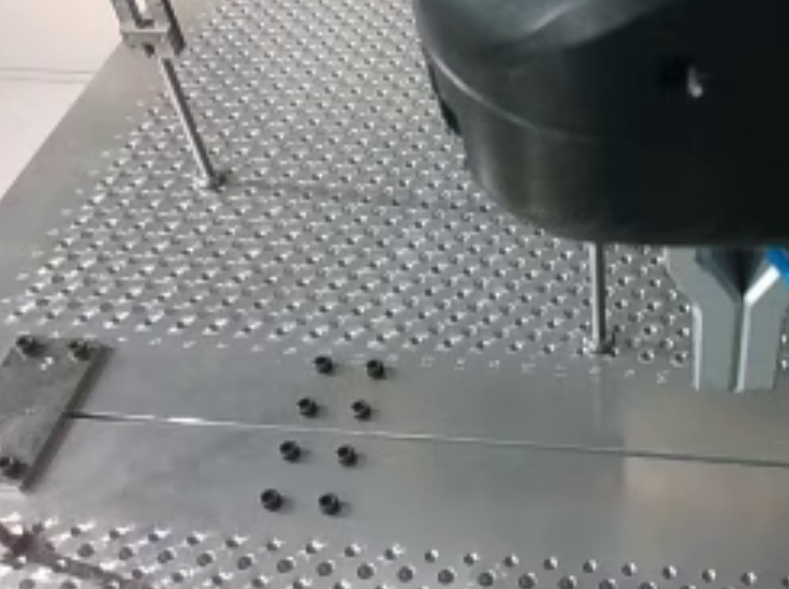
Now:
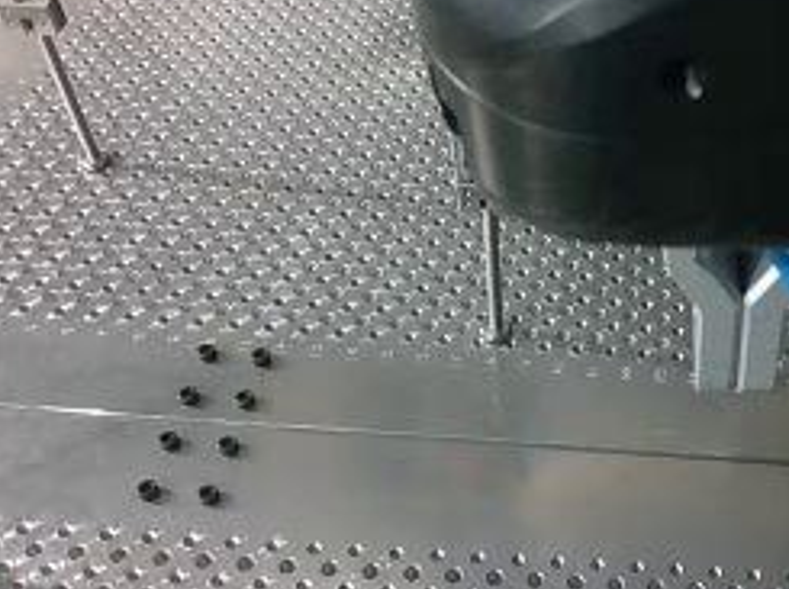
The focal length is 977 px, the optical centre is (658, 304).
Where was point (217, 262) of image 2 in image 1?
[329, 275]
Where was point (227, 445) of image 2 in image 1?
[344, 455]
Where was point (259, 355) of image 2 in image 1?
[372, 366]
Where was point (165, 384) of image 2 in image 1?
[284, 395]
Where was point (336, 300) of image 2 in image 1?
[444, 312]
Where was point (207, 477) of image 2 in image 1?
[327, 487]
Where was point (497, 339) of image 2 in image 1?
[600, 348]
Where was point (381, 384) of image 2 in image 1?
[489, 394]
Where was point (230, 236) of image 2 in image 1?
[340, 250]
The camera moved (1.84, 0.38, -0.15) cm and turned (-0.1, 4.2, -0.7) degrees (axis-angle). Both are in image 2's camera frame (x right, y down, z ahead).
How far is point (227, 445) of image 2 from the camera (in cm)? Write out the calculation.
Same point in image 1: (344, 455)
Lens distortion: small
Without the rotation = (344, 455) rotated by (0.1, -4.2, 0.7) degrees = (261, 453)
Parallax in x = 261 - 227 = 34 px
Pixels from centre = 261 - 658 = -397 px
Depth = (focal length * move right - pixels from centre * move ahead) / parallax = (977 * 1.84 - (-397) * (-0.15)) / 34 = (1797.68 - 59.55) / 34 = 1738.13 / 34 = 51.1 cm
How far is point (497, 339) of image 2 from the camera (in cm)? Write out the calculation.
Same point in image 1: (600, 348)
Lens distortion: small
Without the rotation = (600, 348) rotated by (0.1, -4.2, 0.7) degrees = (527, 345)
Parallax in x = 527 - 497 = 30 px
Pixels from centre = 527 - 658 = -131 px
Depth = (focal length * move right - pixels from centre * move ahead) / parallax = (977 * 1.84 - (-131) * (-0.15)) / 30 = (1797.68 - 19.65) / 30 = 1778.03 / 30 = 59.3 cm
